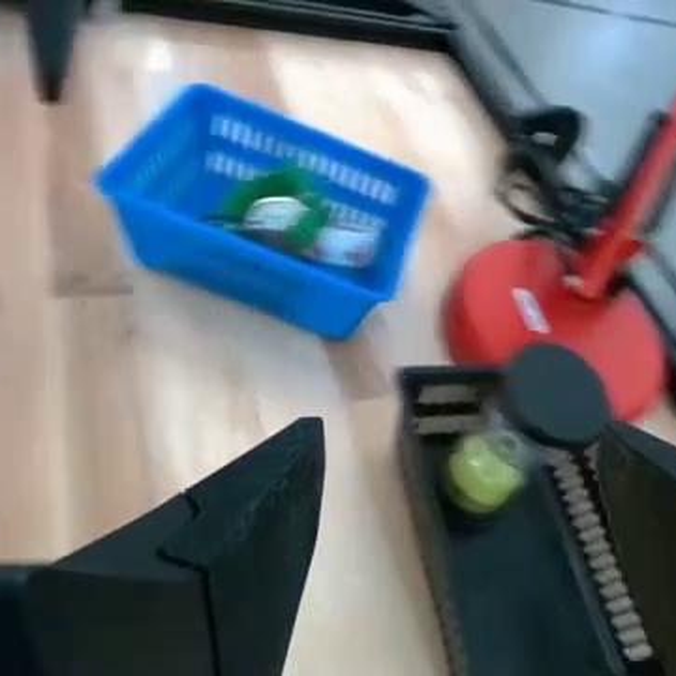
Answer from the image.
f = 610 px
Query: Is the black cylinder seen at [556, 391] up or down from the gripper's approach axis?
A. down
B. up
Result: A. down
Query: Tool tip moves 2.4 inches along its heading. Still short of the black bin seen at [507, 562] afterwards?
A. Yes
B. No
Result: A. Yes
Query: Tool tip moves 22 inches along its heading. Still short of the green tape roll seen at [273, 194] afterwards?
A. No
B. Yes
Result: A. No
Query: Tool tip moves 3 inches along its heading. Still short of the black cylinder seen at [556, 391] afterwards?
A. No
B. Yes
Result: B. Yes
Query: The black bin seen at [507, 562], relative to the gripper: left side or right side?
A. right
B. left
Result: A. right
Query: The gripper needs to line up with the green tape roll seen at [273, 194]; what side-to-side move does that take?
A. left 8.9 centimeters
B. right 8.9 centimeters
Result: A. left 8.9 centimeters
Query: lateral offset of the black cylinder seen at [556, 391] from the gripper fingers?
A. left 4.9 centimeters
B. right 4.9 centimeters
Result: B. right 4.9 centimeters
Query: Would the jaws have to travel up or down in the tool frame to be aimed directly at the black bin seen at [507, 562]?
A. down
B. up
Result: A. down
